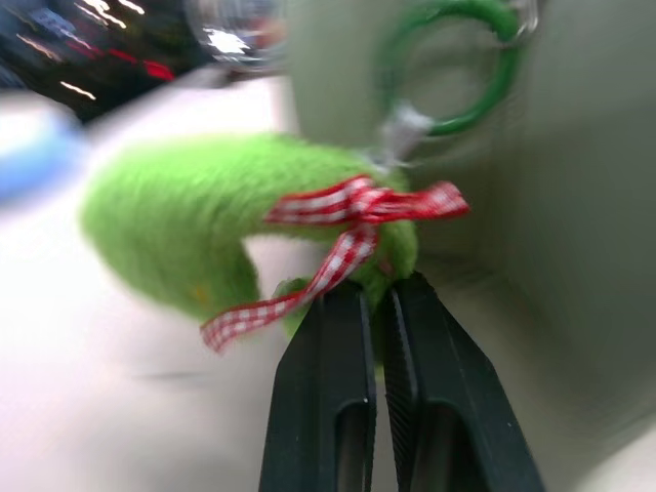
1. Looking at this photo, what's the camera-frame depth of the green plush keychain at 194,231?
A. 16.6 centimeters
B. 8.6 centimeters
B. 8.6 centimeters
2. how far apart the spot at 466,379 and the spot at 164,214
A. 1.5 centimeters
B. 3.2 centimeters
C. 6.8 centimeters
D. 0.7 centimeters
C. 6.8 centimeters
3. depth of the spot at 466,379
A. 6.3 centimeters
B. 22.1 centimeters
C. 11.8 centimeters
A. 6.3 centimeters
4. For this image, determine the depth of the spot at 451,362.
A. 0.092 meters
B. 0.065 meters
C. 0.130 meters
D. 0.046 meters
B. 0.065 meters
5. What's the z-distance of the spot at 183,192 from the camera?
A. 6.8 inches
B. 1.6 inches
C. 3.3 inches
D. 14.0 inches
C. 3.3 inches
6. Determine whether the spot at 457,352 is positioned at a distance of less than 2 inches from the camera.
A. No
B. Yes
A. No
